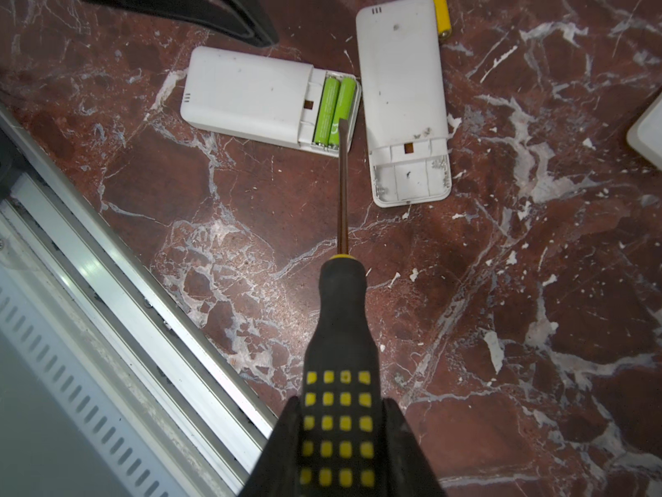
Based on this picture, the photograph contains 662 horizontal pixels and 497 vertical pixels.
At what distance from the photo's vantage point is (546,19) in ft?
0.623

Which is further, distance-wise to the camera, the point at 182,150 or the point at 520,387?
the point at 182,150

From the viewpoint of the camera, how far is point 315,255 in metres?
0.215

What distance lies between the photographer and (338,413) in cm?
7.0

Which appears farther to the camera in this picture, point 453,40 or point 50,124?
point 50,124

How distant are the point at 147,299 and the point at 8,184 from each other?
0.526 ft

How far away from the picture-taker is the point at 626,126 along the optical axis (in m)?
0.182

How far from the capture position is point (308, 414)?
0.071m

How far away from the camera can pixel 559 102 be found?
0.619 ft

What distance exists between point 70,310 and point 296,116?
24.4cm

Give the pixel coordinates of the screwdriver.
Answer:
(343,301)

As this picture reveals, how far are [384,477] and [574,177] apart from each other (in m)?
0.220

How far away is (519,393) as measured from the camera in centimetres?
19.2

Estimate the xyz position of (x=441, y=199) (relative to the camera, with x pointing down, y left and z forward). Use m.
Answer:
(-0.032, -0.078, 0.195)

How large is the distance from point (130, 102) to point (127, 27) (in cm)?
5.9

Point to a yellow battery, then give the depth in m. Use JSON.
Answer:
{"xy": [442, 17], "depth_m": 0.192}

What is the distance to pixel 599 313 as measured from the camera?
185 millimetres

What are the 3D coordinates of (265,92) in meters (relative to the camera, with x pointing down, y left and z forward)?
(-0.104, 0.046, 0.202)
